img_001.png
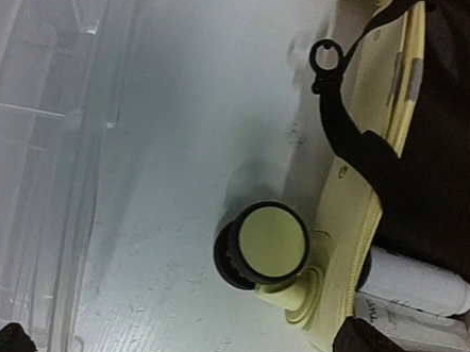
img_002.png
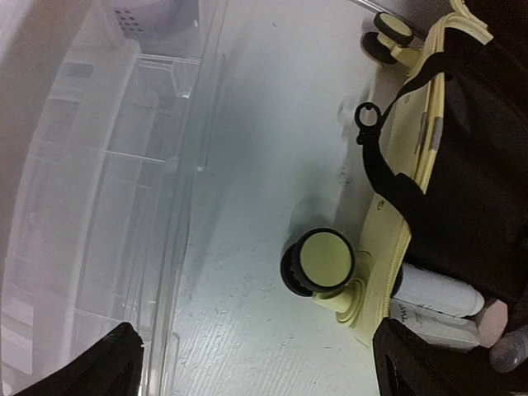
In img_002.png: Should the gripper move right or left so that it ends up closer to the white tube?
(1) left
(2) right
2

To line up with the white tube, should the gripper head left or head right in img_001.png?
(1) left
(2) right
2

